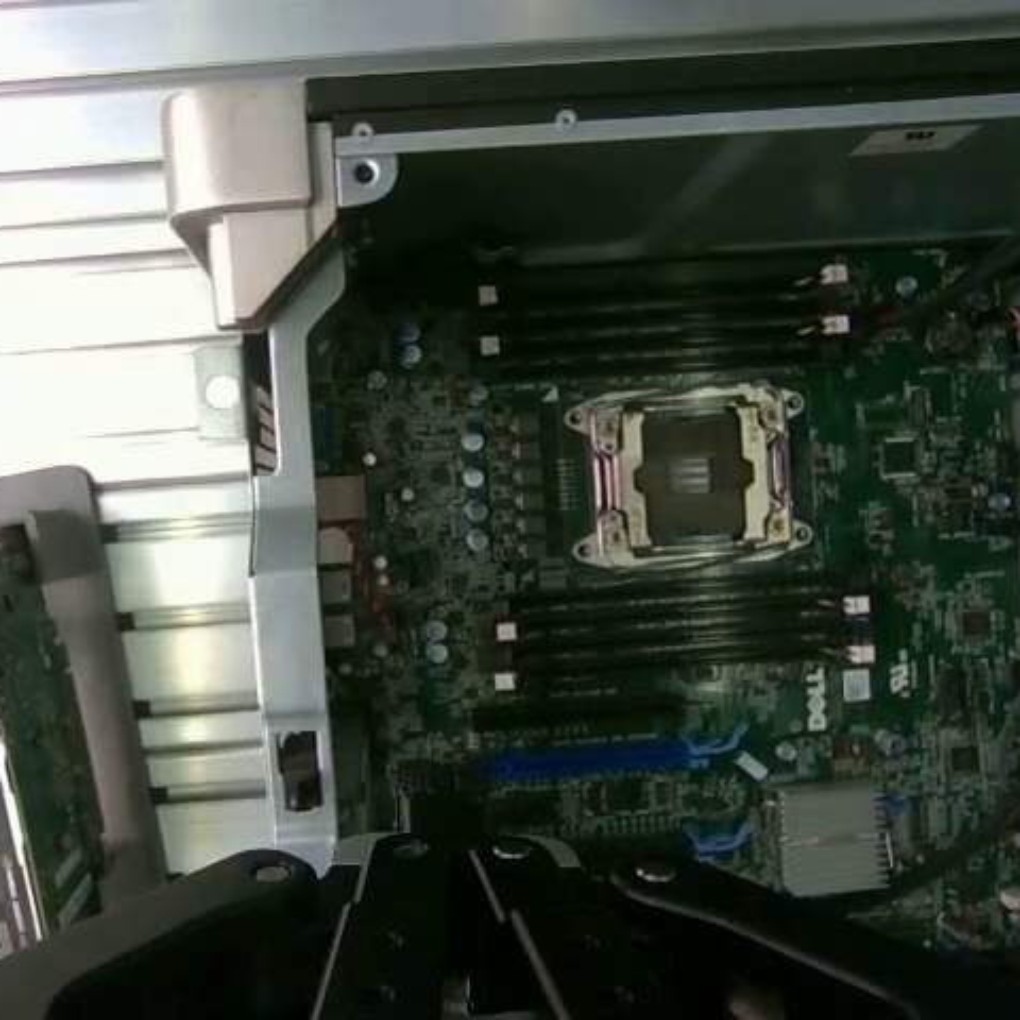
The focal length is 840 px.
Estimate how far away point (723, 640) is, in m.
0.354
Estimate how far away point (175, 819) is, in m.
0.374
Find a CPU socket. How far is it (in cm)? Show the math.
Pixel: (687, 462)
Edges: (591, 483), (788, 470)
Apparent size = sqrt((788 - 591)**2 + (483 - 470)**2) = 197 px
Real size ~ 8.4 cm
Distance = focal length * real size / apparent size = 840 * 8.4 / 197 = 35.8 cm
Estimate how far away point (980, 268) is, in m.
0.298
